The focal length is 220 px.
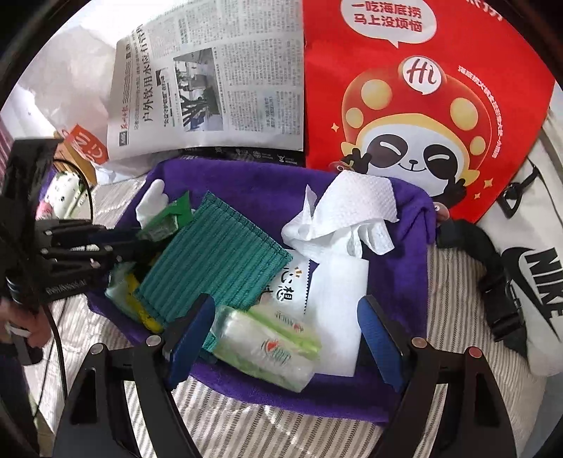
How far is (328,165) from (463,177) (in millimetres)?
150

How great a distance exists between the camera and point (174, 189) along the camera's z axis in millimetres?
254

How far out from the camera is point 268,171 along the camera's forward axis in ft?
0.74

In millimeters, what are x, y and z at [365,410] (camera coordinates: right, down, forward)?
(53, 115, 104)

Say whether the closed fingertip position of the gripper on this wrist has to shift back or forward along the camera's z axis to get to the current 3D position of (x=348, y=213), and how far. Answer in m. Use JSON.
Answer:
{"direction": "forward", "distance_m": 0.026}

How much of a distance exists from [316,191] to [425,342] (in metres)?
0.18

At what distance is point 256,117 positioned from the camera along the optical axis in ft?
0.66

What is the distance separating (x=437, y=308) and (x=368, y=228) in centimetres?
11.8

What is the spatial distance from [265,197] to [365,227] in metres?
0.12

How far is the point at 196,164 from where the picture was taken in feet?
0.80

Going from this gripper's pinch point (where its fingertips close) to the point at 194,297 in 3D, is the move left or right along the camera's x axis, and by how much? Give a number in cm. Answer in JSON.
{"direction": "left", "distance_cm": 7.3}

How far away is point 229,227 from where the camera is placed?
173mm

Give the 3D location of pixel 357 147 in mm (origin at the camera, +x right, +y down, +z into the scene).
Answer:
(70, -90, 190)

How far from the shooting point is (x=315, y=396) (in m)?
0.12

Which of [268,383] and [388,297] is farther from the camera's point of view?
[388,297]

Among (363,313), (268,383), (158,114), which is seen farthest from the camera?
(158,114)

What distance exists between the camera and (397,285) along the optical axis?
174 millimetres

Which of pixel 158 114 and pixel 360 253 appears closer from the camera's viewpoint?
pixel 360 253

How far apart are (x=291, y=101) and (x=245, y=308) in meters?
0.19

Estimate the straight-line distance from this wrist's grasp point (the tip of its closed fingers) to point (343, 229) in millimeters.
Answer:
64

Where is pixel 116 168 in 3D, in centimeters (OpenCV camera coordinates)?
(-28.9, -12.1, 27.0)

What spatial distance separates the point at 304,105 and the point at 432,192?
0.16 m

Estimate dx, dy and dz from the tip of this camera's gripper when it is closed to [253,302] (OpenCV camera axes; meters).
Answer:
(-0.027, 0.013, 0.036)

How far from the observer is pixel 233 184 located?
241mm

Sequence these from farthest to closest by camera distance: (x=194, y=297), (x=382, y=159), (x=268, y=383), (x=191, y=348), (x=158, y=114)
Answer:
(x=158, y=114) → (x=382, y=159) → (x=194, y=297) → (x=268, y=383) → (x=191, y=348)

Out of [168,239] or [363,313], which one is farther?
[168,239]

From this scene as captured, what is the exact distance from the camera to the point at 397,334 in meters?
0.07
